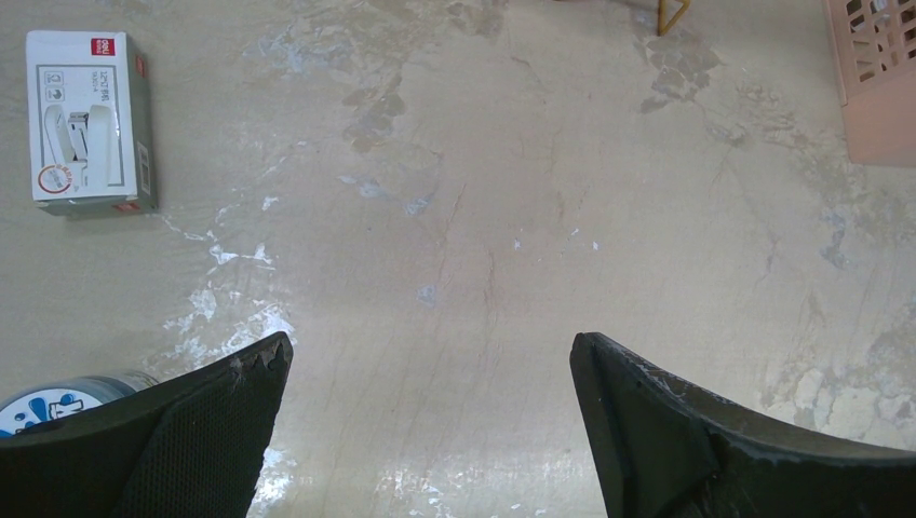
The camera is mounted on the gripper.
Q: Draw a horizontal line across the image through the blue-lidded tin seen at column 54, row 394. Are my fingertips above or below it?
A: Above.
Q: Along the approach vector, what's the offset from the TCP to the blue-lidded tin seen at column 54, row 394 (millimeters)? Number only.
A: 25
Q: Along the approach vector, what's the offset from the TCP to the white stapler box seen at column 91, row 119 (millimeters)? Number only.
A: 173
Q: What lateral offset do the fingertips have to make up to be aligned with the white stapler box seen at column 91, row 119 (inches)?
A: 9 to the left
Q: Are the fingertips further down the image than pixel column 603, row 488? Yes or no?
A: No.
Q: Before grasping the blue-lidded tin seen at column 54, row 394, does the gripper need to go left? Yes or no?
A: Yes.
